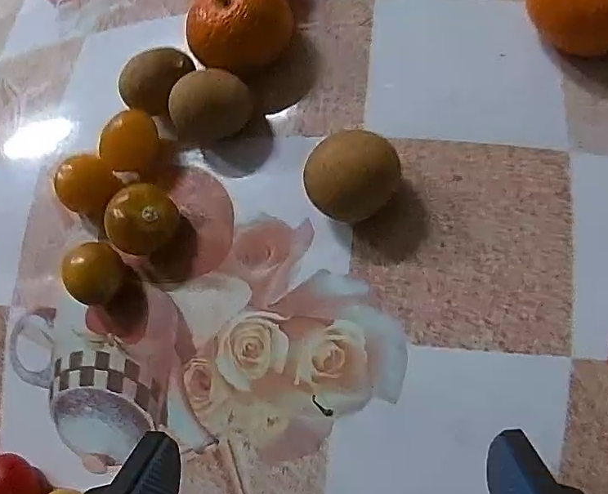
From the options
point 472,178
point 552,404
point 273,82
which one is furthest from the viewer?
point 273,82

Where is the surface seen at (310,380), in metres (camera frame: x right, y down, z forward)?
(0.002, 0.038, 0.139)

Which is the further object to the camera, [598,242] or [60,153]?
[60,153]

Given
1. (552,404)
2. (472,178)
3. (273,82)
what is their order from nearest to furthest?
(552,404), (472,178), (273,82)

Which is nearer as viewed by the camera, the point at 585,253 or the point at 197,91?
the point at 585,253

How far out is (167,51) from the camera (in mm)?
162

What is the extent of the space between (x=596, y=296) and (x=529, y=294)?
0.021 m

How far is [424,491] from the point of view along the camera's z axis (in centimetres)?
12.3

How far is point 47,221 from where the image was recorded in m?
0.180

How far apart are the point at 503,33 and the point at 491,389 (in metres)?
0.121

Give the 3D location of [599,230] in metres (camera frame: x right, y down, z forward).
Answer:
(0.087, -0.007, 0.131)

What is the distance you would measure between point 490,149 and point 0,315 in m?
0.190

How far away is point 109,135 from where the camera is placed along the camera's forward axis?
0.527 ft

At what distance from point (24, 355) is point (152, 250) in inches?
2.83

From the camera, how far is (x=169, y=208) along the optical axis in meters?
0.154

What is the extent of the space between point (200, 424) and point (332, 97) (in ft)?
0.370

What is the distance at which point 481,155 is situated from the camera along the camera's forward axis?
14.6cm

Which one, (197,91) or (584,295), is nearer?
(584,295)

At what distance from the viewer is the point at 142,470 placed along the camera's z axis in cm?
9.2

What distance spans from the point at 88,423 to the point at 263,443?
0.064 m

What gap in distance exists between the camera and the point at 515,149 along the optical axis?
0.144m

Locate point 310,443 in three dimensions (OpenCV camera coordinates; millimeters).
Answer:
(2, 55, 134)

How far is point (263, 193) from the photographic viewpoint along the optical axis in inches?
6.26
